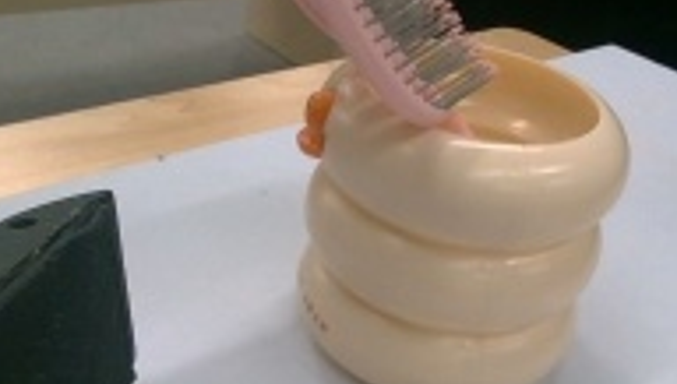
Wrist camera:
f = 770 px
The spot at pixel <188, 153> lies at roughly 0.389 metres from the camera.
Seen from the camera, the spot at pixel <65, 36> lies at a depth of 2.143 metres.
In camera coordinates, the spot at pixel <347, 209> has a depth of 0.239 metres.
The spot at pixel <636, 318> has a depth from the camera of 0.309 metres.
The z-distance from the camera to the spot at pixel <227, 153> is 0.393 metres.
